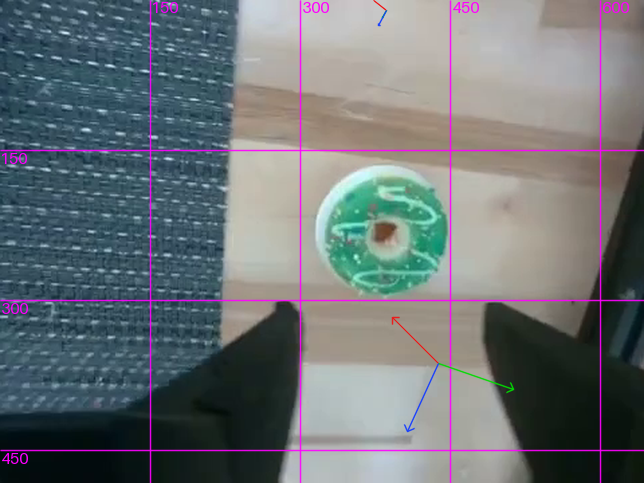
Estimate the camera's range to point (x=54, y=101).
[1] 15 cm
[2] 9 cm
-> 1
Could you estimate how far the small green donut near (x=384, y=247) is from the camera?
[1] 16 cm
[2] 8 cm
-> 1
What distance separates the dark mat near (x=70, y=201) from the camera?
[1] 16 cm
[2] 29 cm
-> 1
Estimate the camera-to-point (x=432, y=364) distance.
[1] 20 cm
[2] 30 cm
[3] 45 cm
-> 1
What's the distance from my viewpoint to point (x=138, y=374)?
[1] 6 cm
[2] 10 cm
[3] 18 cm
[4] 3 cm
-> 3
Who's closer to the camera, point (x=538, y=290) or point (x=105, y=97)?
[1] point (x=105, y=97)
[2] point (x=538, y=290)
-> 1
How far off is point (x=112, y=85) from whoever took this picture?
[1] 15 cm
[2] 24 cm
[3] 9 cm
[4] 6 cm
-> 1
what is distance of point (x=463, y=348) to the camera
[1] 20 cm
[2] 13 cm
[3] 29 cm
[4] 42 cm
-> 1
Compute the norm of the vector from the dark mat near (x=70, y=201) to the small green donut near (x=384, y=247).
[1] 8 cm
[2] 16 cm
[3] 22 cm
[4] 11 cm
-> 4
